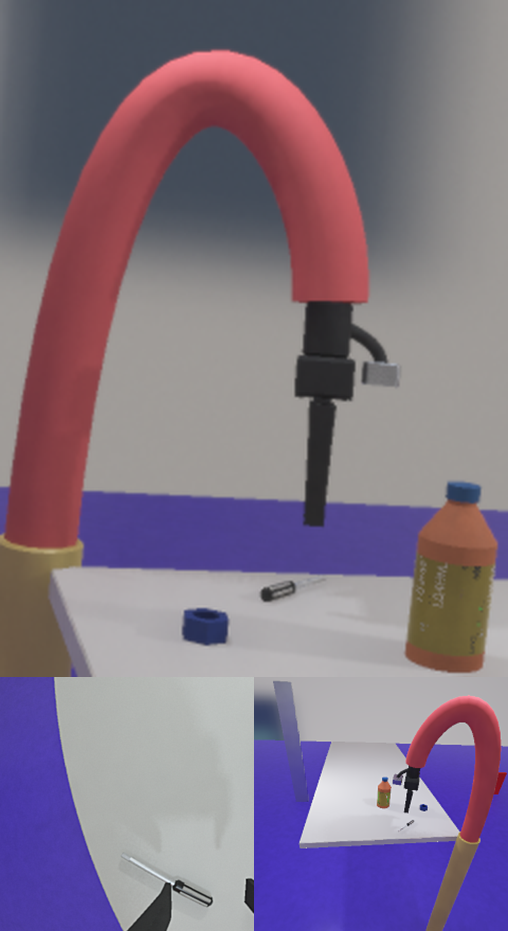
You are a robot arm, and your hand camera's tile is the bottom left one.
What distance separates the screwdriver at <176, 883> from the camera? Answer in inches. No need to be exact. Use a full sentence. -> By my estimate, the screwdriver at <176, 883> is 8 in from the camera.
which is deeper the point at <2, 924> or the point at <140, 707>
Use a full sentence. -> Looking at the point at <2, 924> and the point at <140, 707>, the one further back is the point at <2, 924>.
Guess how far the point at <163, 775> is from the lens. Answer in inches. No need to be exact. Use a full sentence. -> The distance from the camera to the point at <163, 775> is 9 in.
In this image, which is closer: the point at <236, 898> or the point at <38, 707>? Use a full sentence. -> Out of the point at <236, 898> and the point at <38, 707>, closest to the camera is the point at <236, 898>.
